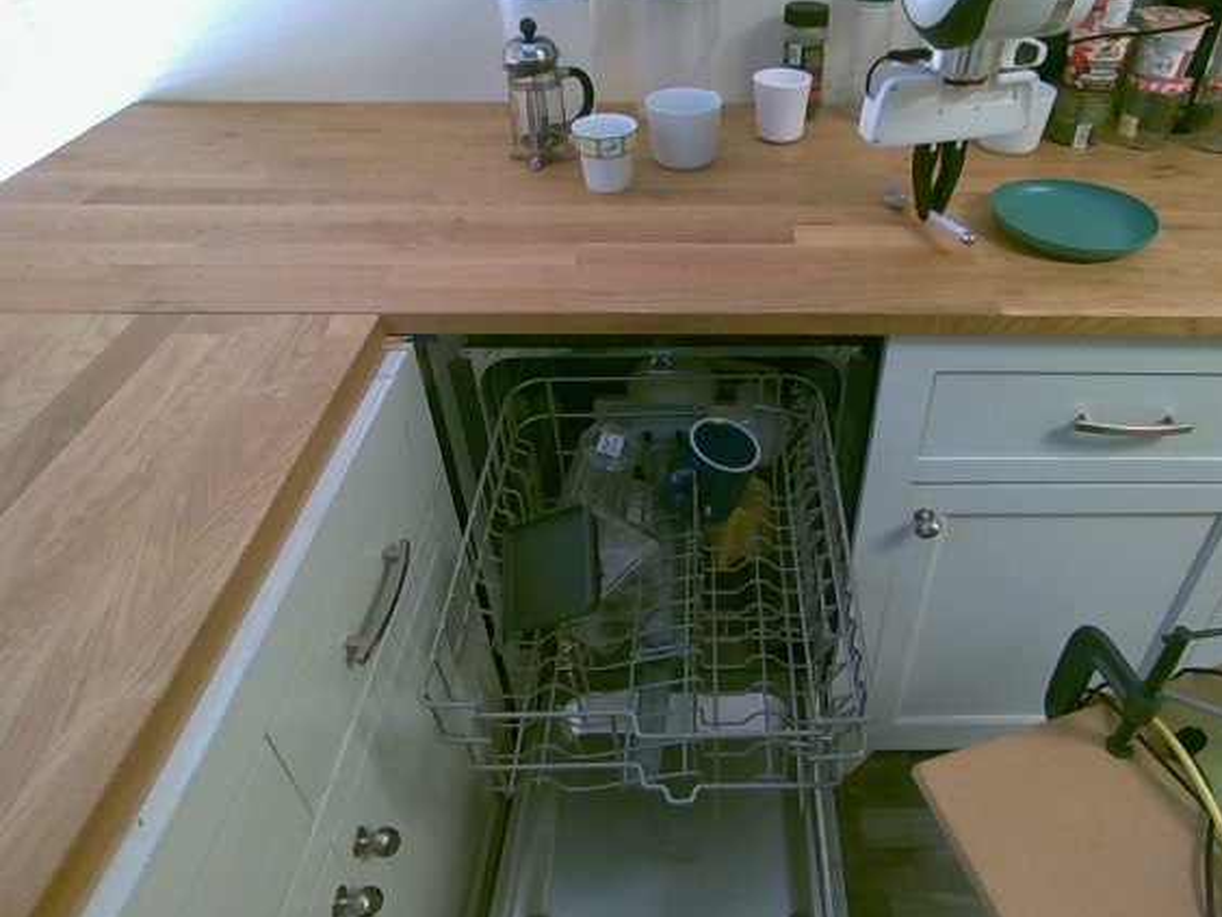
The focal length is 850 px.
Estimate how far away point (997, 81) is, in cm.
89.2
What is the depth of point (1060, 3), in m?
0.737
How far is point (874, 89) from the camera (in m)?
0.880
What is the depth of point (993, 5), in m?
0.706
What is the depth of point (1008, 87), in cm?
90.9
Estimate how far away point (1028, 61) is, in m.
0.878
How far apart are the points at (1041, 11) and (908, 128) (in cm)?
18.7
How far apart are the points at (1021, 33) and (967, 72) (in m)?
0.101
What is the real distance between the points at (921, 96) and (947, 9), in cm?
17.6
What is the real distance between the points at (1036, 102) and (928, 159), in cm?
12.7
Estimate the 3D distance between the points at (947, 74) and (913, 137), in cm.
6.9
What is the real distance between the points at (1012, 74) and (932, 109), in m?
0.088
